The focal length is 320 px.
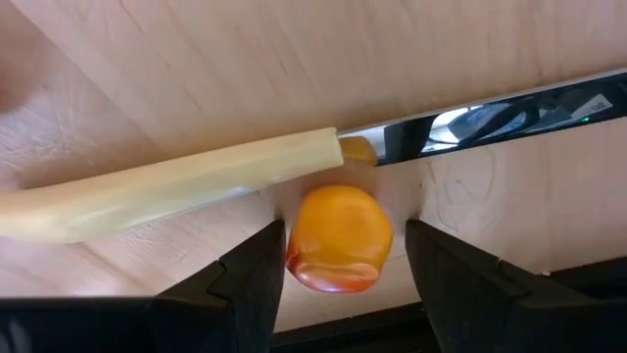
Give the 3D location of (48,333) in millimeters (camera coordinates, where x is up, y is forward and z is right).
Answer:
(-18, 36, -30)

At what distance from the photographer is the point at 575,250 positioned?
113mm

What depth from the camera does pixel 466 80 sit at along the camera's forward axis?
6.8 cm

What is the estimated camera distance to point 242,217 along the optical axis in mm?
101

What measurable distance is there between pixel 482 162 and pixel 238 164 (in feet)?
0.21

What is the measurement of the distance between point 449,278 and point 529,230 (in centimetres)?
4.9

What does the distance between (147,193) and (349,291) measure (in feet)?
0.20

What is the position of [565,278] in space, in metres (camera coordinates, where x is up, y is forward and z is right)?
(-0.038, 0.118, 0.095)

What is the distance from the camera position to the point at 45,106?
73 mm

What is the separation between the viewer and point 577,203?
9.7cm

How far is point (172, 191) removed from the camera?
0.08 meters

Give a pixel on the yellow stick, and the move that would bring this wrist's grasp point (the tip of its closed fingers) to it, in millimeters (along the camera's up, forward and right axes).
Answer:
(168, 191), offset (15, -30, -47)

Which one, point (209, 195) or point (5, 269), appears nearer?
point (209, 195)

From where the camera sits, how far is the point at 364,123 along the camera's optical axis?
7.4 cm

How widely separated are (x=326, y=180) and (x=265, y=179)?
21mm

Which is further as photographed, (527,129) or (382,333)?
(382,333)

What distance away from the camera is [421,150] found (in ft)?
0.26

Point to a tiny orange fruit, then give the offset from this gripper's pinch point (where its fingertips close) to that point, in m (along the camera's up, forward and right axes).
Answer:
[338,238], offset (0.002, -0.022, -0.004)

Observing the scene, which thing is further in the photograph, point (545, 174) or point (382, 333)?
point (382, 333)
